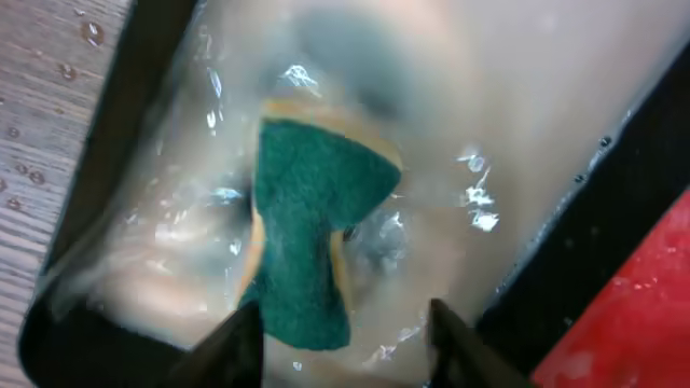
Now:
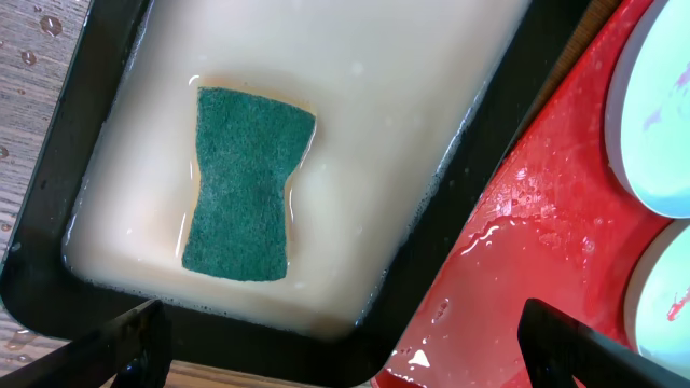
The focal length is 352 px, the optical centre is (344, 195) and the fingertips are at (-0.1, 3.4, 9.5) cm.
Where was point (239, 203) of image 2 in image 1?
[294, 261]
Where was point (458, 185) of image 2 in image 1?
[578, 250]
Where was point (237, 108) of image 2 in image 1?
[308, 149]
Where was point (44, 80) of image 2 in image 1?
[83, 97]
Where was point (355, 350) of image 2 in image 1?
out of view
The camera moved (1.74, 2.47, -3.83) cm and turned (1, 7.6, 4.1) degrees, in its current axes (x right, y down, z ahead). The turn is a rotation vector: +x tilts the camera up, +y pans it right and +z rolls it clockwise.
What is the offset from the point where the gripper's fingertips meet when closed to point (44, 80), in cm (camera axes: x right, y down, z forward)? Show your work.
In image 1: (83, 97)
Lens distortion: small
Without the rotation = (83, 97) rotated by (-1, -7.6, -4.1) degrees = (-4, 115)
Parallax in x = -4 - 44 = -48 px
Pixels from centre = -4 - 344 = -348 px
Depth = (focal length * move right - pixels from centre * move ahead) / parallax = (352 * 1.74 - (-348) * (-3.83)) / (-48) = (612.48 - 1332.84) / (-48) = -720.36 / (-48) = 15.0 cm
Right of the camera ≈ -13.0 cm
Down from the camera ≈ -5.0 cm
From the fingertips = (right, down, depth) - fingertips = (-13.0, -5.0, 15.0) - (-0.1, 3.4, 9.5) = (-12.9, -8.4, 5.5) cm
Would the fingertips close on that exact spot? no
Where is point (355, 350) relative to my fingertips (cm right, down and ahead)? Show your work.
In image 1: out of view, so can't triangulate
Depth by eye ≈ 22.2 cm
Right of the camera = (x - centre x) * depth / focal length = (355 - 344) * 22.2 / 352 = 0.7 cm
Down from the camera = (y - centre y) * depth / focal length = (350 - 195) * 22.2 / 352 = 9.8 cm
From the fingertips = (right, down, depth) - fingertips = (0.7, 9.8, 22.2) - (-0.1, 3.4, 9.5) = (0.8, 6.4, 12.7) cm
Would the fingertips close on that exact spot? no
